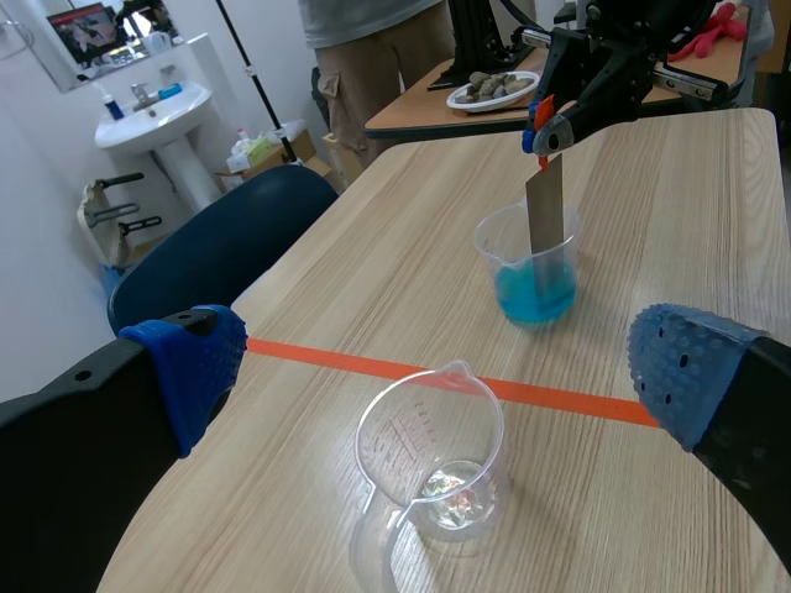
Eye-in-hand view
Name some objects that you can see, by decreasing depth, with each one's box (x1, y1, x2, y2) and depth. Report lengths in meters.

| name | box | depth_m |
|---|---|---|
| cardboard box | [305, 157, 344, 193] | 2.353 |
| cardboard box | [218, 131, 316, 193] | 2.319 |
| blue bottle | [93, 82, 124, 121] | 2.246 |
| white sink | [95, 82, 211, 154] | 2.157 |
| wall mirror | [0, 0, 182, 91] | 2.136 |
| cardboard box | [323, 133, 365, 189] | 2.110 |
| white plate | [446, 70, 540, 112] | 0.856 |
| dark blue chair | [108, 166, 337, 335] | 0.754 |
| cup with blue liquid | [475, 201, 581, 324] | 0.426 |
| clear plastic measuring cup | [351, 361, 508, 593] | 0.363 |

